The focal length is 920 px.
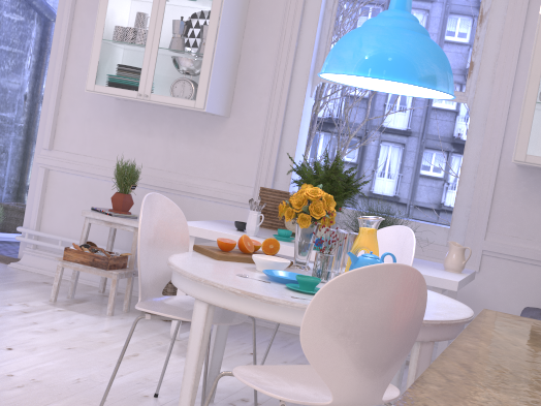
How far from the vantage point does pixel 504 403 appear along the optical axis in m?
1.04

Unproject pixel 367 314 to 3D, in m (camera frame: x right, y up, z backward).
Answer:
(0.25, -0.29, -2.40)

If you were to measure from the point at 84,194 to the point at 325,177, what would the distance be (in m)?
1.95

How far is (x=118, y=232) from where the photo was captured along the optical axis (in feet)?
19.9

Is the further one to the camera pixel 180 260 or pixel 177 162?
pixel 177 162

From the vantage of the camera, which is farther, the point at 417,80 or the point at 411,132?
the point at 411,132

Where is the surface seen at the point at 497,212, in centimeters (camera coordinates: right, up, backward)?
(131, -5, -525)

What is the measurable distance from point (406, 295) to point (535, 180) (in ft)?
9.74

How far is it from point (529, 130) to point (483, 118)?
1.73 feet

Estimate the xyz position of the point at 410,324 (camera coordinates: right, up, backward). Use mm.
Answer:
(388, -338, -2530)

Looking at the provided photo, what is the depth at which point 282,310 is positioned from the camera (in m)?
2.87

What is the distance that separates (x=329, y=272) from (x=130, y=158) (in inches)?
115

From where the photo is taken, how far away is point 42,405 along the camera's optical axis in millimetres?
3431

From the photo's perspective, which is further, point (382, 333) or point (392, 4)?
point (392, 4)

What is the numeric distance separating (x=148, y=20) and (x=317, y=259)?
8.81ft

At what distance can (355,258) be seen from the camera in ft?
10.9

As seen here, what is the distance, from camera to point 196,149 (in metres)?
5.87

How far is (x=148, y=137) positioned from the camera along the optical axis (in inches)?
235

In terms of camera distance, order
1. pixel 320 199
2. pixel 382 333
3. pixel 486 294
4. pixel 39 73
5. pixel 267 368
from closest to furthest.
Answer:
pixel 382 333
pixel 267 368
pixel 320 199
pixel 486 294
pixel 39 73

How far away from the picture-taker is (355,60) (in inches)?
137

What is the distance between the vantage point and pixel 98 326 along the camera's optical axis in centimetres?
488

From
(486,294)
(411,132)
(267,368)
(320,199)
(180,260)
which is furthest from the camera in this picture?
(411,132)

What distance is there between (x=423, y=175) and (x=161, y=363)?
4.92 metres
